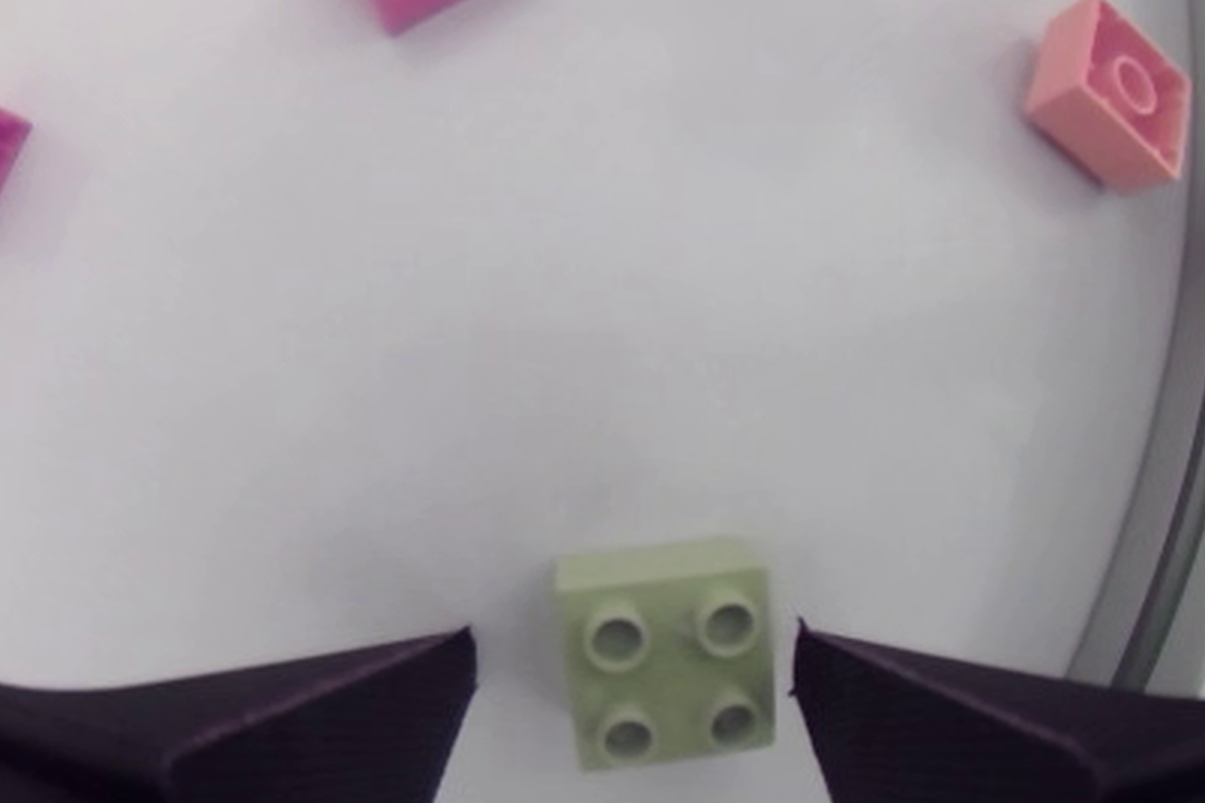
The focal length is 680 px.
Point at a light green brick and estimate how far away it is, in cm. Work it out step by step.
Location: (666, 657)
Endpoints: (563, 665), (772, 641)
Span in pixels = √((772 - 563)² + (665 - 641)²) = 210 px
True span ≈ 3.0 cm
Depth = focal length · true span / span in pixels = 680 · 3.0 / 210 = 9.7 cm
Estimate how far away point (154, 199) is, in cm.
9.8
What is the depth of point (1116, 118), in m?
0.094
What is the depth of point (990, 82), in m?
0.113
